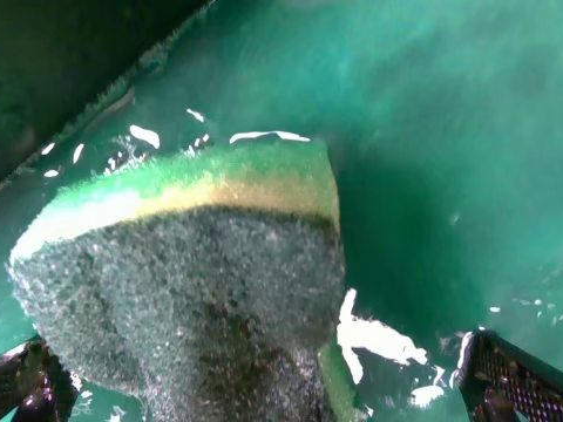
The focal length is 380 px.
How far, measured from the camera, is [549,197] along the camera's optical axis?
0.084 metres

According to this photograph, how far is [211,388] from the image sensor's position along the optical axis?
2.61 inches

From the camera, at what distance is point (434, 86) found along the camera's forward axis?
7.6 cm

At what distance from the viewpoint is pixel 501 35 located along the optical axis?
0.239 feet

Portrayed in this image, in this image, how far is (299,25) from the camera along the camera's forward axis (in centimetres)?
7.1

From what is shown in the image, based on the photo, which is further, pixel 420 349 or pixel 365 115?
pixel 420 349

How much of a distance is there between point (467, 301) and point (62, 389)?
100mm

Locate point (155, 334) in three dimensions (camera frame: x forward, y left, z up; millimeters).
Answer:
(62, 21, -20)

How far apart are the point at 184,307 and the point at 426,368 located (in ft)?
0.237

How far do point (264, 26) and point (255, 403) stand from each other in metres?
0.069

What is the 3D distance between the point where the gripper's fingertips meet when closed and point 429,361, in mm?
44

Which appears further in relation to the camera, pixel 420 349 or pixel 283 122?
pixel 420 349

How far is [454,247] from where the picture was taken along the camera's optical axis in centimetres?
8.8

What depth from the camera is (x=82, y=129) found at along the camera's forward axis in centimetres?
7.5

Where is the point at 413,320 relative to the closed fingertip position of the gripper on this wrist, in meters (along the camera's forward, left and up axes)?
(0.000, -0.037, 0.007)

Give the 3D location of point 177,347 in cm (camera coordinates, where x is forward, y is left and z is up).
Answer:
(6.3, 1.7, -2.3)

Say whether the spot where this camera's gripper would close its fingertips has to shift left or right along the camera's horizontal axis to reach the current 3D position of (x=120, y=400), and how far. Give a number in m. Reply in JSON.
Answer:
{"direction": "left", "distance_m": 0.039}

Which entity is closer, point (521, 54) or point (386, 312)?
point (521, 54)

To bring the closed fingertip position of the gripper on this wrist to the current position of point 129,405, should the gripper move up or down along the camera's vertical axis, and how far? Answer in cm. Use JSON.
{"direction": "down", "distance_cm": 1.9}

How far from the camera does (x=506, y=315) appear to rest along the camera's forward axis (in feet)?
0.313

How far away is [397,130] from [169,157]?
0.155 ft

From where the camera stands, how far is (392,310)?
0.094 m

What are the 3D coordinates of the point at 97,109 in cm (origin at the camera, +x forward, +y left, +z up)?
(7.4, 3.6, 2.0)
